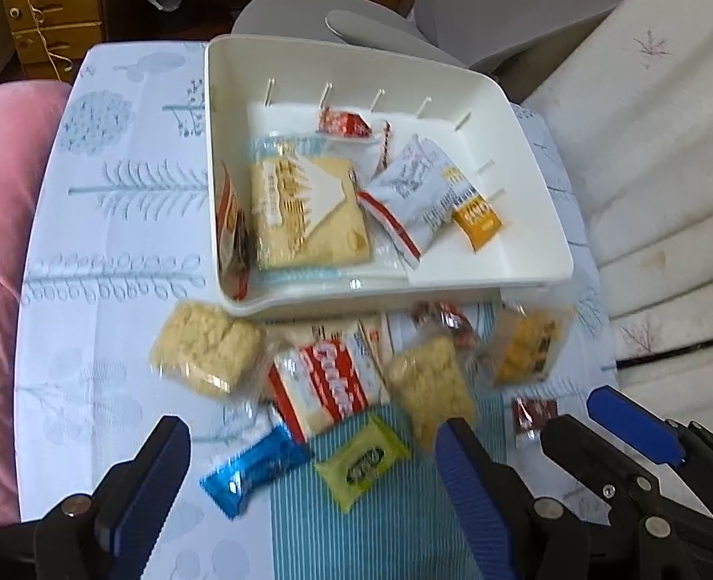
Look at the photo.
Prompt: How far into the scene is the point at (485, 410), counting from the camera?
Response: around 14.9 inches

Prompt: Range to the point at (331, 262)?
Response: around 13.5 inches

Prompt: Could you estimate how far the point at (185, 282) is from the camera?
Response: around 12.4 inches

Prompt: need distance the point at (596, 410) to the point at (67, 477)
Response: around 14.0 inches

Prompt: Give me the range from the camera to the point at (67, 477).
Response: around 9.1 inches

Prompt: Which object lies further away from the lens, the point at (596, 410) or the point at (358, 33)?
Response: the point at (358, 33)

